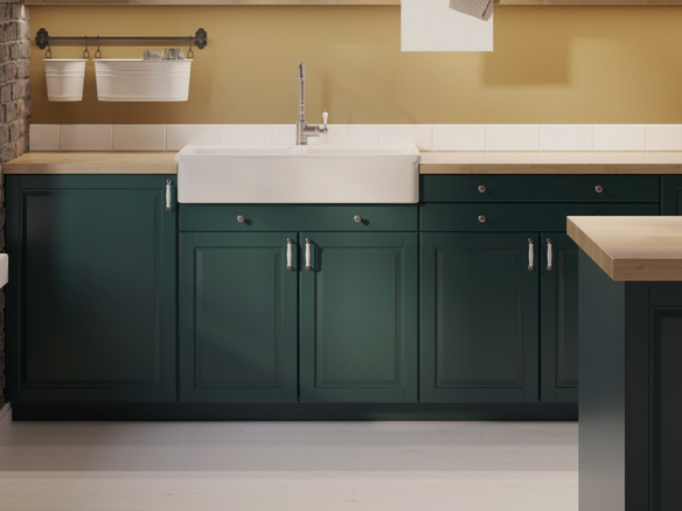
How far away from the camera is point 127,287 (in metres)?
4.04

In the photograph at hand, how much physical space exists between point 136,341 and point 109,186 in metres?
0.53

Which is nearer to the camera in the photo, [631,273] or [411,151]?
[631,273]

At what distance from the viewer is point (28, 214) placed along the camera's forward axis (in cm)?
399

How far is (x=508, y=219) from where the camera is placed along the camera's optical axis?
3984 mm

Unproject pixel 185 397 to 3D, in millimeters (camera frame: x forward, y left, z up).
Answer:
(4093, 532, -484)

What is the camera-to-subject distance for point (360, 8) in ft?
14.8

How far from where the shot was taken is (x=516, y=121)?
4560mm

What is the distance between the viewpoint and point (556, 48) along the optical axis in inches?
178

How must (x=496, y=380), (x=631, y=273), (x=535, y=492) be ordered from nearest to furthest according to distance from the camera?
(x=631, y=273) → (x=535, y=492) → (x=496, y=380)

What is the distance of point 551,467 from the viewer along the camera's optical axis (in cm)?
367

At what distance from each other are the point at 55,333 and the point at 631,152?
86.4 inches

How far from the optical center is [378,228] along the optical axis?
3.98 meters

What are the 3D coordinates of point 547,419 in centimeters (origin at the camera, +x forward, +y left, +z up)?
(415, -71, -57)

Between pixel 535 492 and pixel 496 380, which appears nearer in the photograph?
pixel 535 492

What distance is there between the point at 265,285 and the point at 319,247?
220 millimetres

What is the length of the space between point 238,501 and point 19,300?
3.82 feet

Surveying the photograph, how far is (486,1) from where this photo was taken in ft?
14.6

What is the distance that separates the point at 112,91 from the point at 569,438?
2.02 m

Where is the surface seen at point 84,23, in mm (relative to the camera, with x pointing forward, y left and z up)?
(4490, 959, 867)

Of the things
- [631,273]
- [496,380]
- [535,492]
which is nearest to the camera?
[631,273]

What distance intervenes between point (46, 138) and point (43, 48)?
1.10 feet
